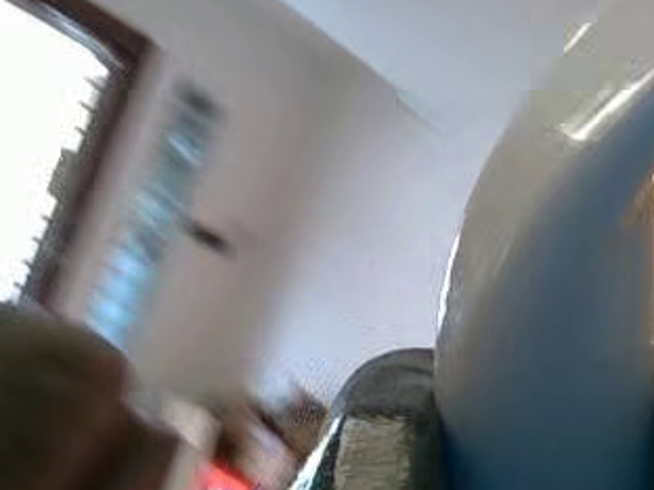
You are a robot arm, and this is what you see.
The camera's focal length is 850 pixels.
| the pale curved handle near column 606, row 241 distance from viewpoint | 0.066 m |
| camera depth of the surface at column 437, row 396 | 0.075 m |
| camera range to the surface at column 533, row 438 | 0.070 m |
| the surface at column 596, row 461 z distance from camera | 0.069 m |
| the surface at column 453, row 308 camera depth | 0.074 m |
